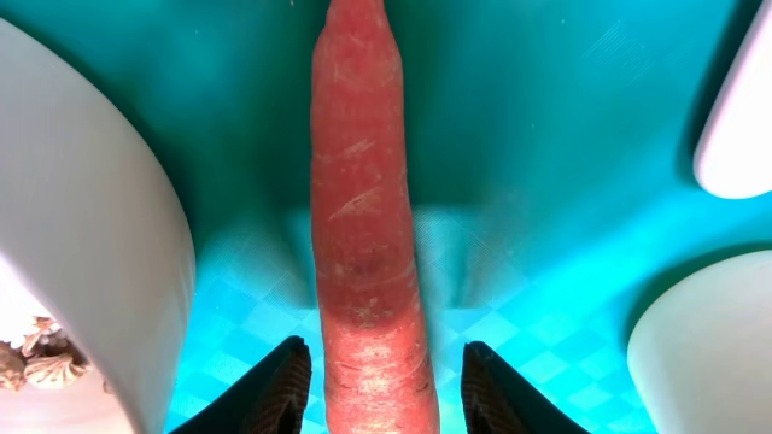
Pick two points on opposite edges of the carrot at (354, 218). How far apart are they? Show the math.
True span ≈ 1.9 cm
Edge pixels: (311, 222), (410, 214)
Span in pixels = √((410 − 311)² + (222 − 214)²) = 99 px
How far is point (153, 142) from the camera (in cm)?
8.0
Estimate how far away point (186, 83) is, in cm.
7.5
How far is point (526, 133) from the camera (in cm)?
8.1
